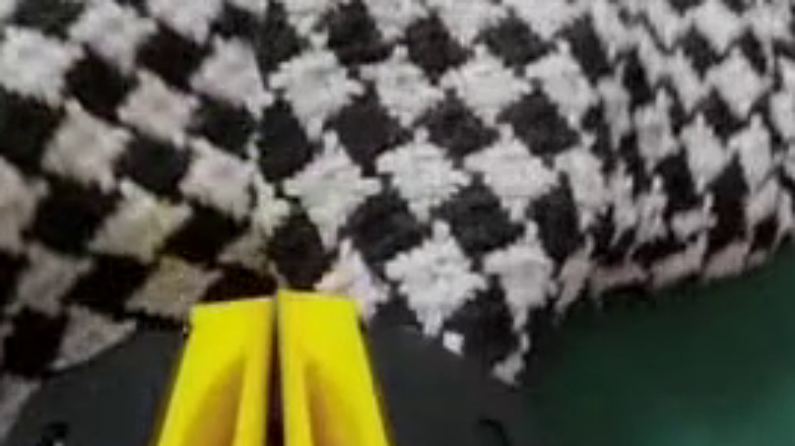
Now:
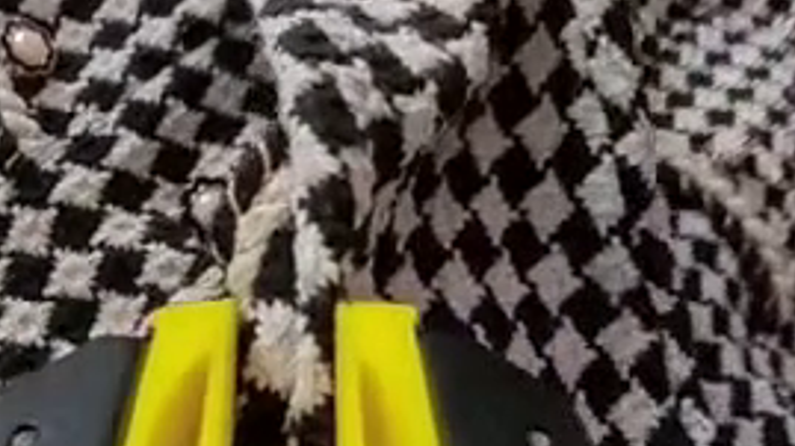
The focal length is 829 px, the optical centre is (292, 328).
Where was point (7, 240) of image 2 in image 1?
out of view
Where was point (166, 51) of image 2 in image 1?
out of view
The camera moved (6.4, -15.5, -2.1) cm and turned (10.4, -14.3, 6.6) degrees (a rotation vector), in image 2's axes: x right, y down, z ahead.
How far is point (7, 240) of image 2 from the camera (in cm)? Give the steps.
In image 1: out of view, so can't triangulate
Depth by eye ≈ 28.2 cm
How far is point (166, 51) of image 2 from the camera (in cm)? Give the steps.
In image 1: out of view, so can't triangulate
Depth by eye ≈ 31.4 cm
